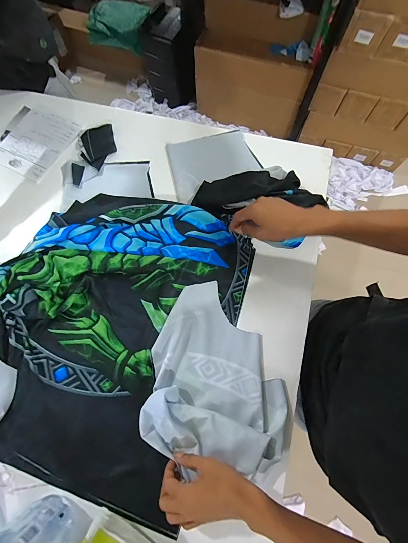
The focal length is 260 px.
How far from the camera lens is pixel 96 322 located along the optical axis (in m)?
0.517

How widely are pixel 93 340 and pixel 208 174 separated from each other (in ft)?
1.471

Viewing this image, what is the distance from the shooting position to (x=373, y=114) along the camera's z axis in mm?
1333

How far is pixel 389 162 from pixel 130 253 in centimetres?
175.3

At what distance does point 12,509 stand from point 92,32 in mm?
2605

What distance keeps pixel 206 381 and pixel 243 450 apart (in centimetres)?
12.0

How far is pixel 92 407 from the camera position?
1.545 ft

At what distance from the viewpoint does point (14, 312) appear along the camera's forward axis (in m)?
0.504

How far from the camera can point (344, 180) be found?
1.594 metres

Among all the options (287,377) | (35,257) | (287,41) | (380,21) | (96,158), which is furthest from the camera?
(287,41)

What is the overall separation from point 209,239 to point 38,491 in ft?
1.772

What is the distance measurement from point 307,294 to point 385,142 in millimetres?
1467

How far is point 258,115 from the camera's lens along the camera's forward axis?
1.615 metres

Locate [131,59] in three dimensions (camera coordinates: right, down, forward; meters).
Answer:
(-0.520, -1.525, 1.863)

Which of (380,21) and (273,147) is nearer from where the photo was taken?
(273,147)

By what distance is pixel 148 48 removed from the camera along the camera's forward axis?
59.31 inches

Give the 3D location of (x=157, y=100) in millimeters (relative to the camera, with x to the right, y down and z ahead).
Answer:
(-327, -1195, 1809)

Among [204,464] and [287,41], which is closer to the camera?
[204,464]

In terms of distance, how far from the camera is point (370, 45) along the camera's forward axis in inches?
43.25

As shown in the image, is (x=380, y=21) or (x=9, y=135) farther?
(x=380, y=21)

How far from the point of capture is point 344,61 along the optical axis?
115.2cm

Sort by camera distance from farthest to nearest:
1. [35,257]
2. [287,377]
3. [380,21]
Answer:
[380,21] → [35,257] → [287,377]

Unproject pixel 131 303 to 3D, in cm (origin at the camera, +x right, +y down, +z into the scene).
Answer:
(-14.7, 6.4, 52.6)
